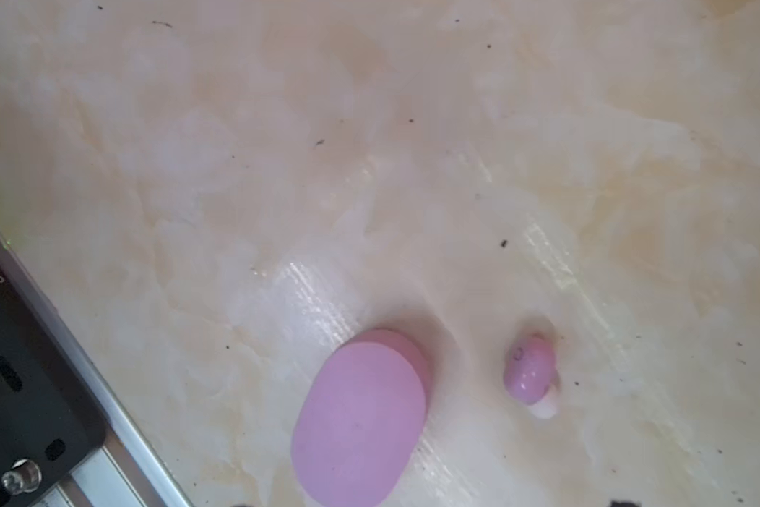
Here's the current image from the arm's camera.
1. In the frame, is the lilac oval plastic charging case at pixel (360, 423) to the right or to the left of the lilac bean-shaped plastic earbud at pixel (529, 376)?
Left.
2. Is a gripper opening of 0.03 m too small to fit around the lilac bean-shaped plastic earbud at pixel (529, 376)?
No.
